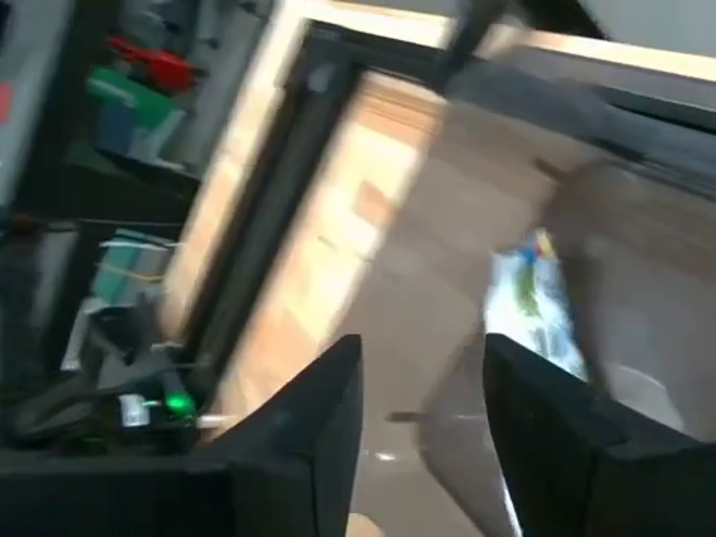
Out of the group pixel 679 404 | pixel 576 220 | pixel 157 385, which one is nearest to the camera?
pixel 679 404

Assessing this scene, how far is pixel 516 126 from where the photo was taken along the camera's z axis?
0.784 feet

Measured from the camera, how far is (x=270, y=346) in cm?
38.0

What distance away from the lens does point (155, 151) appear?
8.804 feet

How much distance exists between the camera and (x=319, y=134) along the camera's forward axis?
1.212ft

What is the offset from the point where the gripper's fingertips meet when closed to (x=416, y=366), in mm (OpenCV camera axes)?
(16, 31, 137)

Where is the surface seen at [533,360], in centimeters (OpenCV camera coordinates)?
(3.2, 1.7, 8.7)

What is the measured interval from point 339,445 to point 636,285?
0.549 ft

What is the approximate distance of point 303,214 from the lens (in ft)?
1.249

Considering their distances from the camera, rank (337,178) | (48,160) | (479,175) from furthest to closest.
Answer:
(48,160) → (337,178) → (479,175)

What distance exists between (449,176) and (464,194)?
13mm

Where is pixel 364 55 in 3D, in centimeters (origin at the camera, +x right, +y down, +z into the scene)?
(0.5, -14.8, 33.6)

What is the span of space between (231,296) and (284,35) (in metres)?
0.246

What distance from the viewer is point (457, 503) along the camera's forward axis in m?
0.233

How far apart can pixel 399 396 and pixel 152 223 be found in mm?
619

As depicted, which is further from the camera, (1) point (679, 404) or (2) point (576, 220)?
(2) point (576, 220)

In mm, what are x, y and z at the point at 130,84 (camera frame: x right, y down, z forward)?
(-1165, -945, 2505)

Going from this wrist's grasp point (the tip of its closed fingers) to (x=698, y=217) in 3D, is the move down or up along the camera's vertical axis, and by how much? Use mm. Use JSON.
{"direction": "up", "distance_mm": 39}

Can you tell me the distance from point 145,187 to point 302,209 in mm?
450

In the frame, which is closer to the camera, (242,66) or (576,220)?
(576,220)

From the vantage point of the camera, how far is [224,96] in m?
2.524

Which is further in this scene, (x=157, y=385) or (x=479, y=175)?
(x=157, y=385)

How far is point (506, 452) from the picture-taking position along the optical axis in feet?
0.285

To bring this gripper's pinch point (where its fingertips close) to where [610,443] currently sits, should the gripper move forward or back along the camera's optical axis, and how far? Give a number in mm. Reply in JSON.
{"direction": "back", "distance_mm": 51}

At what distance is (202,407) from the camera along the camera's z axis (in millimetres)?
414

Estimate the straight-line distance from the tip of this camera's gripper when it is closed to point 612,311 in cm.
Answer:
12.8

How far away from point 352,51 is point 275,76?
0.132 meters
